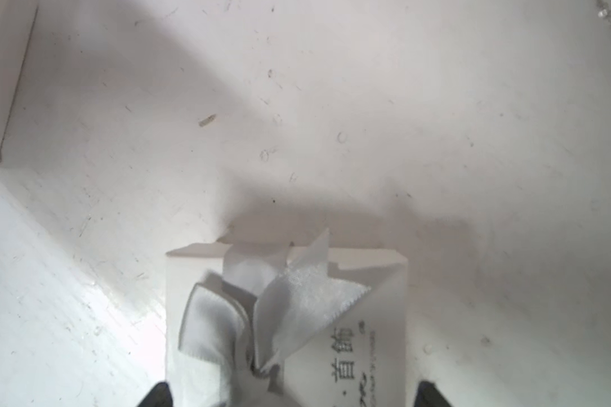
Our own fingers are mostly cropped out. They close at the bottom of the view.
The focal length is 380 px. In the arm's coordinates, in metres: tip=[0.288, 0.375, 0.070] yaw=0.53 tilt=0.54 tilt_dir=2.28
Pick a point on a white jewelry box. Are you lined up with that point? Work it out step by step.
White jewelry box: pixel (346, 379)
Spot straight below the gripper: (303, 370)
Error right in the image: about 0.013 m
Error up in the image: about -0.003 m
Image right, in the arm's axes = (cos(yaw), sin(yaw)) = (cos(0.53), sin(0.53)) = (0.863, 0.506)
Image up, in the arm's axes = (-sin(yaw), cos(yaw)) = (-0.506, 0.863)
Move = error right * image right + error up * image up = 0.013 * (0.863, 0.506) + (-0.003) * (-0.506, 0.863) = (0.013, 0.004) m
Goal = tip + move = (0.288, 0.375) + (0.013, 0.004) = (0.301, 0.379) m
Distance to move = sqrt(0.013^2 + 0.004^2) = 0.014 m
Lined up (within 0.02 m)? 0.014 < 0.02, so yes
